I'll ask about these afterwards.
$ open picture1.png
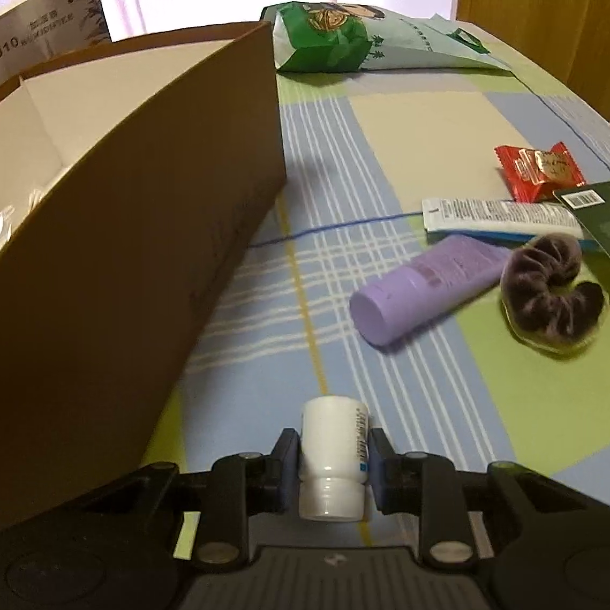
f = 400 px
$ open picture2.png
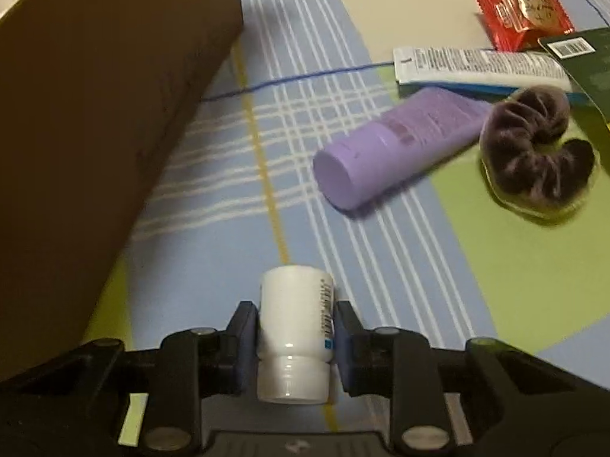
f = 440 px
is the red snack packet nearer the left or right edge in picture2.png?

right

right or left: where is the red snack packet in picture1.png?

right

